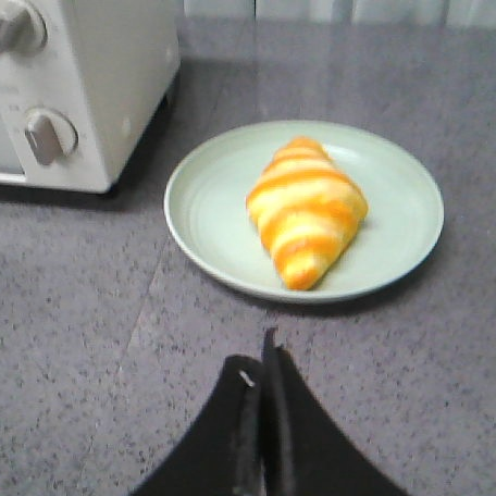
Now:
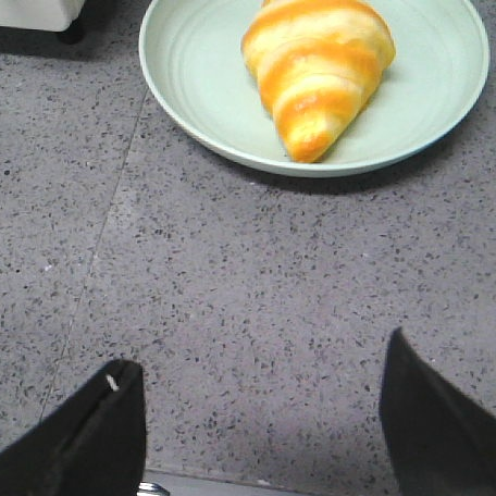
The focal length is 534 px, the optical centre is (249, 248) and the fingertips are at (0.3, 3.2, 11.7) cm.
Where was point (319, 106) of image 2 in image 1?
[308, 248]
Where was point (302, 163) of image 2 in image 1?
[296, 291]
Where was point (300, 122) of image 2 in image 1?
[293, 259]
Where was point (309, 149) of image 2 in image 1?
[301, 281]
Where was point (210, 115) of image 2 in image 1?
[220, 254]
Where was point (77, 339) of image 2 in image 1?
[102, 439]
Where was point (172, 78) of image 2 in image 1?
[189, 226]
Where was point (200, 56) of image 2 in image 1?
[212, 209]
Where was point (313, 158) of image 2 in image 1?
[305, 287]
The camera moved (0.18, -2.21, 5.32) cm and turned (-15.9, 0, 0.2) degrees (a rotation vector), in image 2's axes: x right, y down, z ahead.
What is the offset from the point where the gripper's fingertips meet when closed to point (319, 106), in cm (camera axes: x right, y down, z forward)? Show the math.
Match in image 1: (308, 248)
Lens distortion: small, but the shift is too small to rely on once the turn is undone
Depth by eye ~ 27.2 cm
Right of the camera = (x - centre x) * depth / focal length = (319 - 249) * 27.2 / 534 = 3.6 cm
Down from the camera = (y - centre y) * depth / focal length = (106 - 248) * 27.2 / 534 = -7.2 cm
From the fingertips = (right, down, depth) - fingertips = (3.6, -7.2, 27.2) - (0.3, 3.2, 11.7) = (3.3, -10.4, 15.5) cm
Is that point where the fingertips would close? no
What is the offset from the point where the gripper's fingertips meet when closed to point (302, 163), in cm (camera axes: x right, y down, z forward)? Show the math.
Match in image 1: (296, 291)
Lens distortion: small
Corrected for the turn = (296, 291) rotated by (15.9, 0, -0.2) degrees = (297, 141)
Shift in y = 141 - 163 = -22 px
Pixels from centre = 141 - 248 = -107 px
Depth = (focal length * move down - pixels from centre * move ahead) / shift = (534 * (-2.21) - (-107) * 5.32) / (-22) = (-1180.14 - (-569.24)) / (-22) = -610.9 / (-22) = 27.8 cm
Right of the camera = (x - centre x) * depth / focal length = (302 - 249) * 27.8 / 534 = 2.8 cm
Down from the camera = (y - centre y) * depth / focal length = (163 - 248) * 27.8 / 534 = -4.4 cm
From the fingertips = (right, down, depth) - fingertips = (2.8, -4.4, 27.8) - (0.3, 3.2, 11.7) = (2.5, -7.6, 16.1) cm
Is that point where the fingertips would close? no
